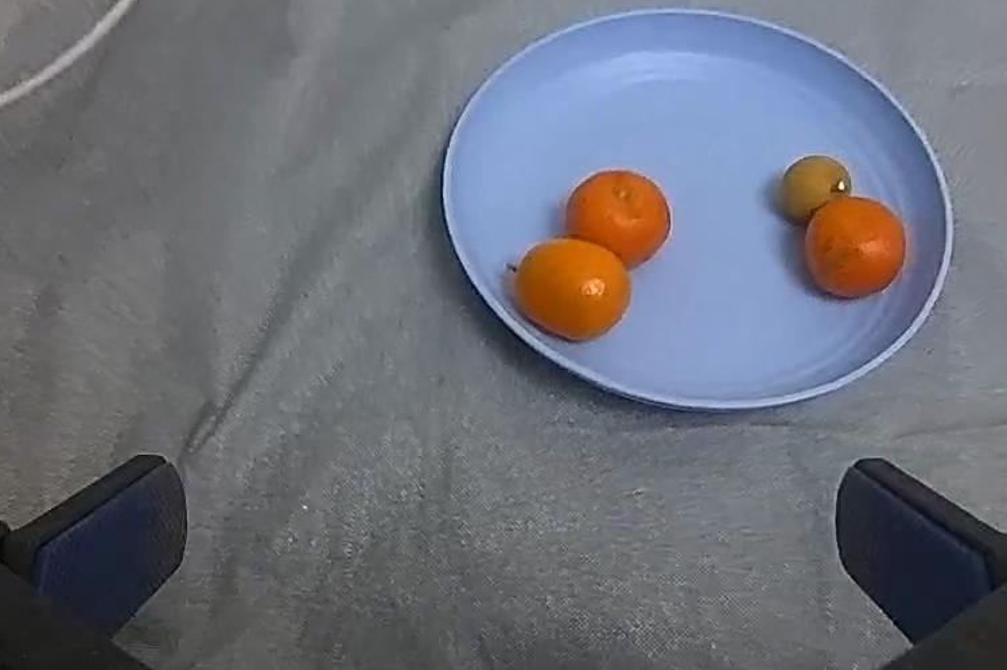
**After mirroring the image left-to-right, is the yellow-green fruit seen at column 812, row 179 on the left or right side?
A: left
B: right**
A

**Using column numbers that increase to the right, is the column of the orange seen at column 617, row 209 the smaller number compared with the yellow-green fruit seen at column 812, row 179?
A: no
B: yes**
B

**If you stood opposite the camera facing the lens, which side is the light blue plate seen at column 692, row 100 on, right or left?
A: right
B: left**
B

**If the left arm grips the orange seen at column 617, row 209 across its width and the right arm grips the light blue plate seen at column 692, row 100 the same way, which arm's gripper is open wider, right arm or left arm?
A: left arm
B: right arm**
B

